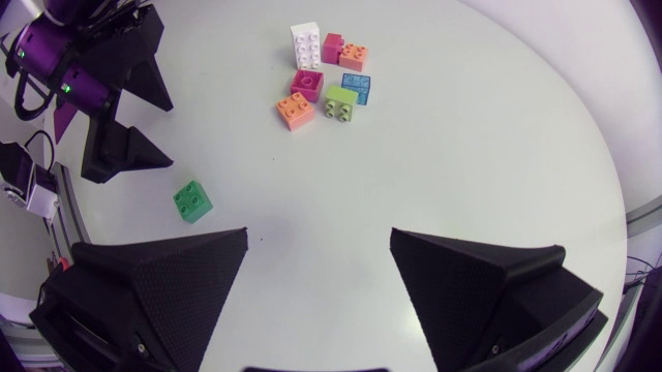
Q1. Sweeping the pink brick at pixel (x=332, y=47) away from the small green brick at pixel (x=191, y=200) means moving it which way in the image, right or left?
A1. right

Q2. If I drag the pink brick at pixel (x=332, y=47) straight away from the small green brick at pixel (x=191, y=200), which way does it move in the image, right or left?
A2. right

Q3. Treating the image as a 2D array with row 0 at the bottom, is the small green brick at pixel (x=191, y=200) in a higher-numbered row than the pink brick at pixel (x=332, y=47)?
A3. no

